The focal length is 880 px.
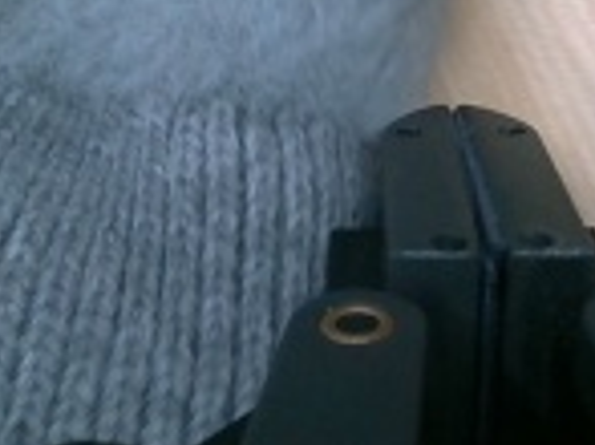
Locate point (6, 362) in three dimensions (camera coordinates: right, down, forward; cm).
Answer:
(-2.9, 1.4, 9.4)

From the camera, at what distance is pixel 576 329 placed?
6.8 centimetres

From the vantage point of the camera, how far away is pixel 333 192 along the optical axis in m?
0.10

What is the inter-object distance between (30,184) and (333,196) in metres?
0.03

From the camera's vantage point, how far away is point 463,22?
0.366 feet

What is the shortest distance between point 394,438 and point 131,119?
0.06 metres

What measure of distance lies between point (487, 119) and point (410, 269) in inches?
1.35

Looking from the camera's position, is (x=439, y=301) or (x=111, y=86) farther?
(x=111, y=86)

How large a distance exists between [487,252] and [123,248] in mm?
42

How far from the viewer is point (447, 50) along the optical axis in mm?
108

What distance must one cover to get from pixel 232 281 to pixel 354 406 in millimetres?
37

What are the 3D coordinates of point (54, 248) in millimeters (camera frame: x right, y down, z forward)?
(-26, 3, 98)

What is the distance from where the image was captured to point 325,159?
0.328ft

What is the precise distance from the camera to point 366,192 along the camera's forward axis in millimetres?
99

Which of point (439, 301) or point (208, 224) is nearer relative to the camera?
point (439, 301)

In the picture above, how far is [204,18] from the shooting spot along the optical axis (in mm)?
111

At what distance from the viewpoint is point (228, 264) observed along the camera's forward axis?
0.10 m

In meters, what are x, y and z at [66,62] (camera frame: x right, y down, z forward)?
(-0.029, -0.020, 0.113)

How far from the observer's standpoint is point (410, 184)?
0.09 m

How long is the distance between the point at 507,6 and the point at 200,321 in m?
0.06
